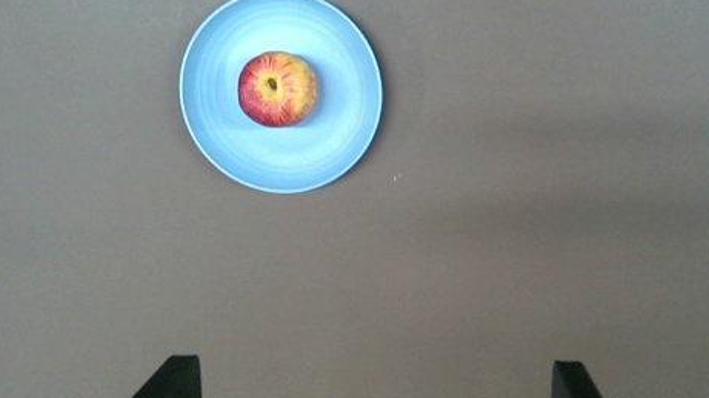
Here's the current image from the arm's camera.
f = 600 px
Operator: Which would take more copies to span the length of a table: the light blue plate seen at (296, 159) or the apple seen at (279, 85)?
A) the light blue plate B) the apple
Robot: B)
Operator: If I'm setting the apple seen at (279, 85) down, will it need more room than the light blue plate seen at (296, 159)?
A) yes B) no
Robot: B)
